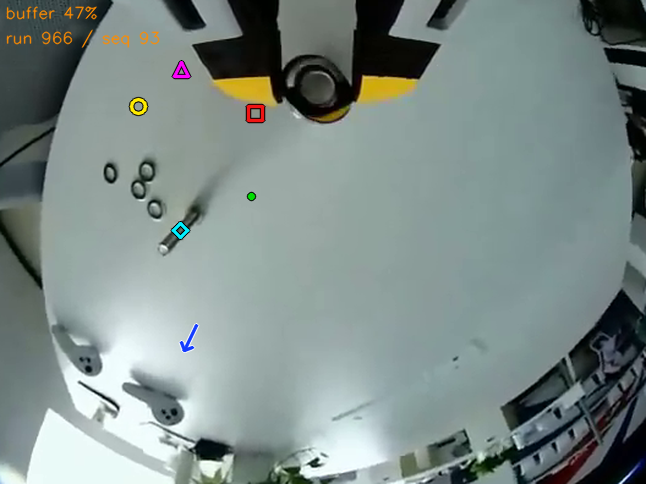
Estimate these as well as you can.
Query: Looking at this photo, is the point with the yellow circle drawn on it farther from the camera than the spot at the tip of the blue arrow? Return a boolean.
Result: False
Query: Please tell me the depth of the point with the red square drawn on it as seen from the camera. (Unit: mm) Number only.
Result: 158
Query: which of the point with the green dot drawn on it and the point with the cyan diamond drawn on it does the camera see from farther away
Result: point with the green dot drawn on it
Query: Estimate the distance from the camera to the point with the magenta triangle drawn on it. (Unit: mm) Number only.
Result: 136
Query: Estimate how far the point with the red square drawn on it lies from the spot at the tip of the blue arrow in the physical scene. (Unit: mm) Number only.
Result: 297
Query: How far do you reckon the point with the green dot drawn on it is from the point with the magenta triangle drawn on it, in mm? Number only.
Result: 114
